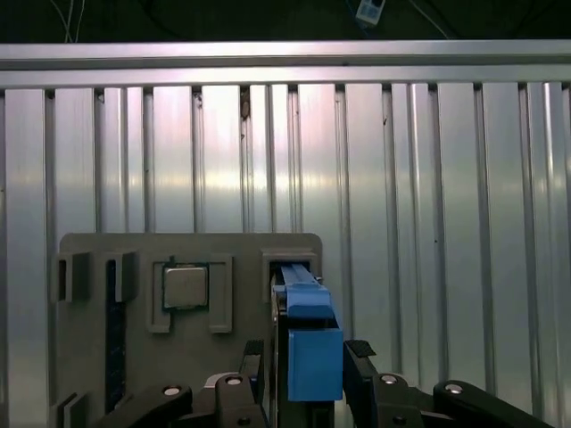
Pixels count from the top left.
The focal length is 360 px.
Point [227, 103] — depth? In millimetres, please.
About 295 mm

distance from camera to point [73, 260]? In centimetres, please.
About 25.7 cm

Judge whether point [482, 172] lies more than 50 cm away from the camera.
Nope

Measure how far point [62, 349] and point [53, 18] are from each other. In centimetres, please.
About 127.6 cm

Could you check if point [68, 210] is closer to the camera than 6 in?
Nope

